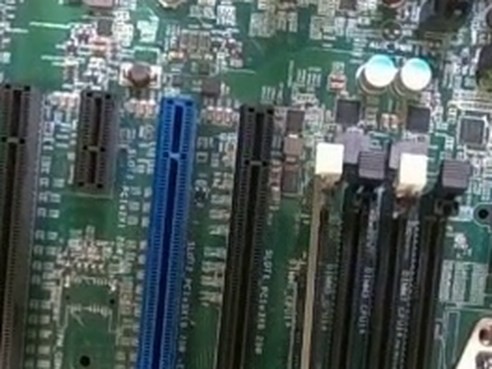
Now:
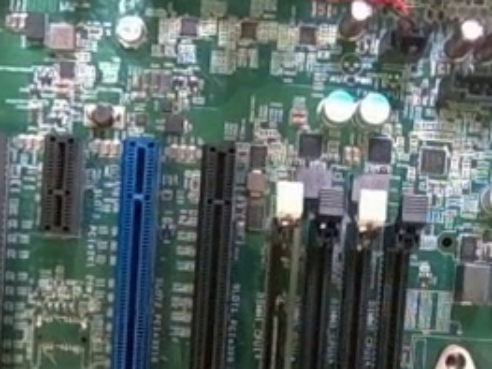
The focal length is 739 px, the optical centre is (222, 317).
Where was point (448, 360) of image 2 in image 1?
[481, 333]
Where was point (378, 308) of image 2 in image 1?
[412, 278]
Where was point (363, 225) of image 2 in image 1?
[402, 191]
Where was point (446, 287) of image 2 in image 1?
[481, 259]
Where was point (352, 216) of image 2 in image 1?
[390, 182]
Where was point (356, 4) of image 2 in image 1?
out of view
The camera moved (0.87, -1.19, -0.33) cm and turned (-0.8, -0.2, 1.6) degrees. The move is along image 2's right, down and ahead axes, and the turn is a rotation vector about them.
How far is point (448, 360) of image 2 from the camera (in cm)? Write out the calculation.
Match in image 1: (481, 333)
Lens distortion: small
Without the rotation = (481, 333) rotated by (0.8, 0.2, -1.6) degrees = (484, 315)
Parallax in y = 315 - 360 = -45 px
Pixels from centre = 315 - 317 = -2 px
Depth = (focal length * move down - pixels from centre * move ahead) / parallax = (739 * (-1.19) - (-2) * (-0.33)) / (-45) = (-879.41 - 0.66) / (-45) = -880.07 / (-45) = 19.6 cm
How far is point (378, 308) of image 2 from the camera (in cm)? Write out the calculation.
Match in image 1: (412, 278)
Lens distortion: small
Without the rotation = (412, 278) rotated by (0.8, 0.2, -1.6) degrees = (414, 262)
Parallax in y = 262 - 308 = -46 px
Pixels from centre = 262 - 317 = -55 px
Depth = (focal length * move down - pixels from centre * move ahead) / parallax = (739 * (-1.19) - (-55) * (-0.33)) / (-46) = (-879.41 - 18.15) / (-46) = -897.56 / (-46) = 19.5 cm
